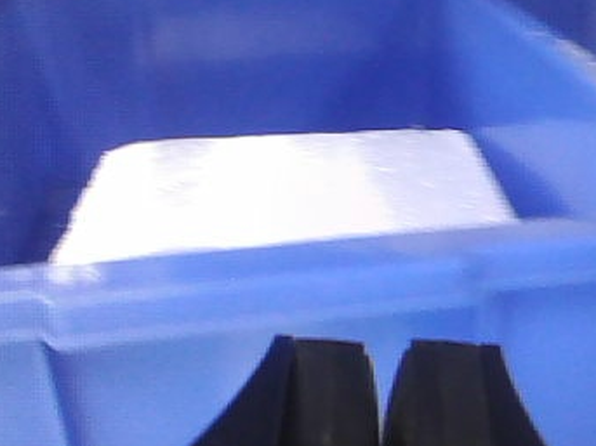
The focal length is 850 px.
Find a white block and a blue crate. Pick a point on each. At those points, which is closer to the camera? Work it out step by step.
White block: at (294, 190), depth ~ 50.8 cm
Blue crate: at (346, 285), depth ~ 23.4 cm
Compare the depths: 23.4 < 50.8
Closer to the camera: blue crate
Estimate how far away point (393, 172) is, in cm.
52.6
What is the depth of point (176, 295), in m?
0.230
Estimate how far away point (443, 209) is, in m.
0.475
